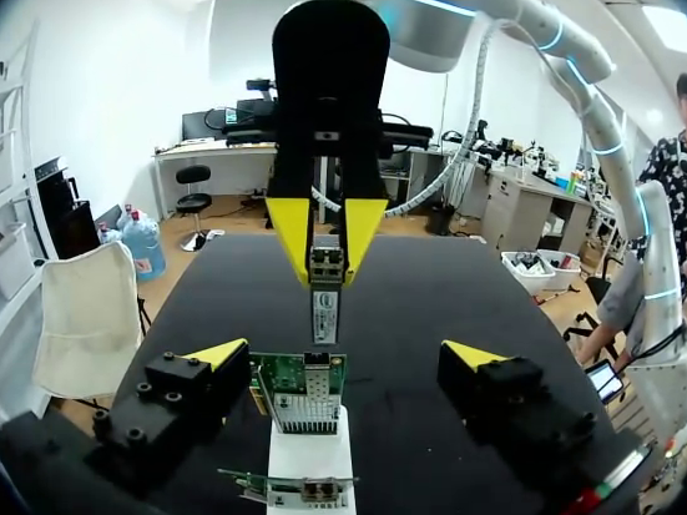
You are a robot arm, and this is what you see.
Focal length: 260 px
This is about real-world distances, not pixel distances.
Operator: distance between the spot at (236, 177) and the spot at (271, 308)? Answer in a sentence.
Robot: From the spot at (236, 177) to the spot at (271, 308) it is 2.81 m.
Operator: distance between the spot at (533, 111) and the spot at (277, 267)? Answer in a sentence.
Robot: From the spot at (533, 111) to the spot at (277, 267) it is 3.42 m.
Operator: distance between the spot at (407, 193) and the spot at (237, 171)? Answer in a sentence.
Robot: From the spot at (407, 193) to the spot at (237, 171) it is 1.91 m.
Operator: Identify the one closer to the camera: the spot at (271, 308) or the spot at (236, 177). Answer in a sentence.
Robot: Comparing how far the spot at (271, 308) and the spot at (236, 177) are from the camera, the nearer is the spot at (271, 308).
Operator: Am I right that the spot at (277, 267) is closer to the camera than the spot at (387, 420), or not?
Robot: No
